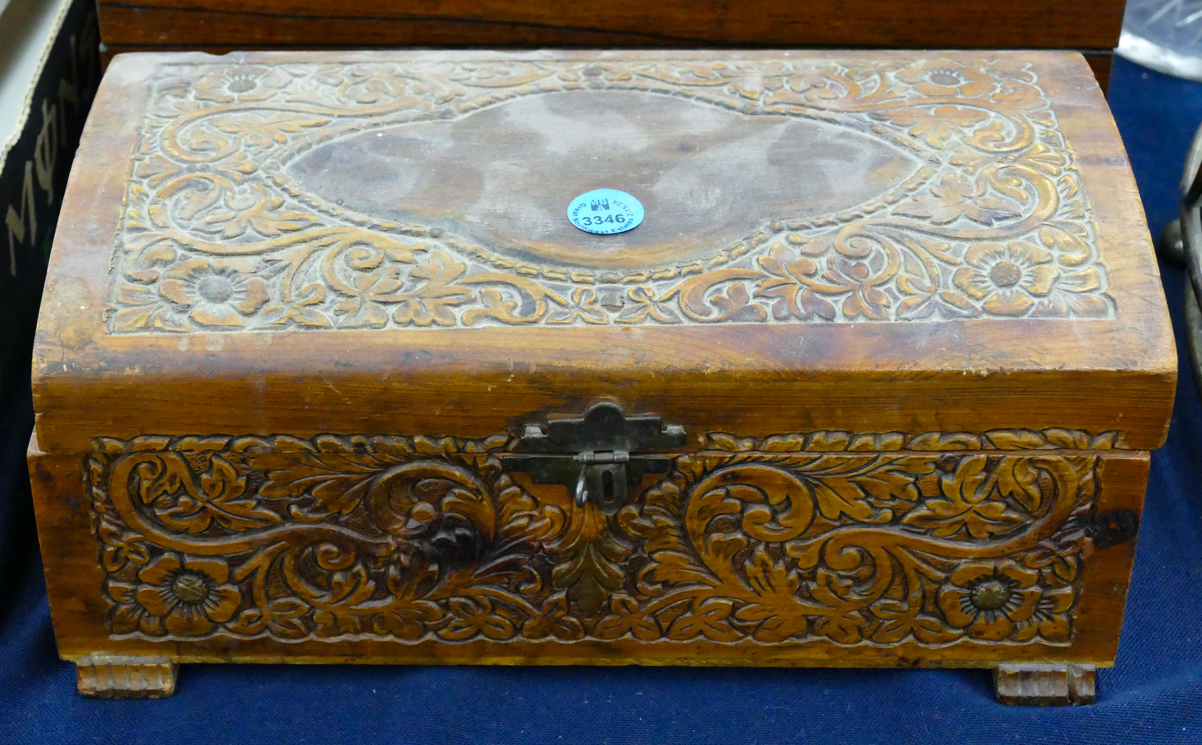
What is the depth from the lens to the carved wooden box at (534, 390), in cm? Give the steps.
Edge pixels: (35, 376), (1175, 376)
Actual size parallel to the image plane ≈ 35.3 cm
Apparent size = 1175 - 35 = 1140 px
Focal length ≈ 2180 px
Depth = focal length · actual size / apparent size = 2180 · 35.3 / 1140 = 67.5 cm
